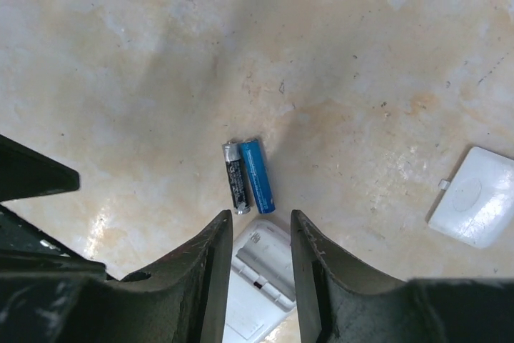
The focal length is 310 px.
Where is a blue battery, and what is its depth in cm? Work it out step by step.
Position in the image: (251, 153)
Endpoints: (248, 141), (269, 212)
Size in pixels = sqrt((269 - 248)^2 + (212 - 141)^2) = 74 px
True size: about 4.2 cm
Distance from the camera = focal length * true size / size in pixels = 310 * 4.2 / 74 = 17.6 cm
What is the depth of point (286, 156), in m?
0.18
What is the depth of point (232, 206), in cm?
19.2
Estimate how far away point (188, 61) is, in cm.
17.2
